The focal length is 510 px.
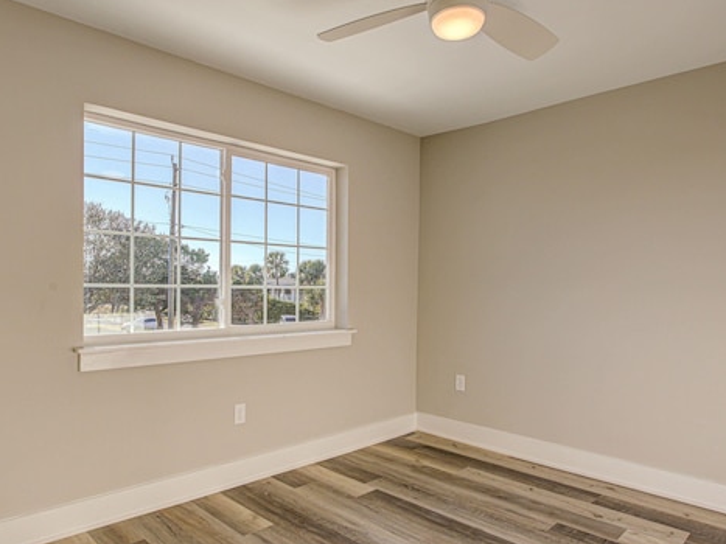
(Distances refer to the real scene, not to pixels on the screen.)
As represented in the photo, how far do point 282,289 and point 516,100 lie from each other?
197cm

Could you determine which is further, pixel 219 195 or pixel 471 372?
pixel 471 372

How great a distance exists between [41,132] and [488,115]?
286 centimetres

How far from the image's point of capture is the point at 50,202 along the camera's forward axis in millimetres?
2256

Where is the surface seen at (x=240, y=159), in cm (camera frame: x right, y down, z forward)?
(-76, -69, 313)

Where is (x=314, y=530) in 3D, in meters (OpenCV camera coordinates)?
(-0.24, 1.26, 2.43)

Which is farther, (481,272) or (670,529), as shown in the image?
(481,272)

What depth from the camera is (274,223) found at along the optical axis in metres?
3.34

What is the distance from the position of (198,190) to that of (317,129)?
39.2 inches

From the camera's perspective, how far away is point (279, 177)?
3.39 m

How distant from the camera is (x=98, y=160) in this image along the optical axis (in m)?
2.51

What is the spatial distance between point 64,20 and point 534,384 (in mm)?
3477

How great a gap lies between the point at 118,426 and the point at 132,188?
1.23 metres

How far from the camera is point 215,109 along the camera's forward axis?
2.89m

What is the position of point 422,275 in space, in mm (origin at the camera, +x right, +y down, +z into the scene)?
(476, 37, 4289)

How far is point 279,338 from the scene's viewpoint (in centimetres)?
318

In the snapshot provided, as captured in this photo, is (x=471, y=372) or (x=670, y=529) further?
(x=471, y=372)

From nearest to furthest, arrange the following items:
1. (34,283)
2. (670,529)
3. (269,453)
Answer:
(34,283) < (670,529) < (269,453)

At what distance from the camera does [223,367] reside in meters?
2.90

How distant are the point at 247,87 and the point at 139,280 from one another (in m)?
1.32

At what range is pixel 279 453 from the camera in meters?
3.17

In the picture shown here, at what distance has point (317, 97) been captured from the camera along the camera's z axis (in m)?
3.39

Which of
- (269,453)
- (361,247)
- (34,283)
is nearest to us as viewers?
(34,283)
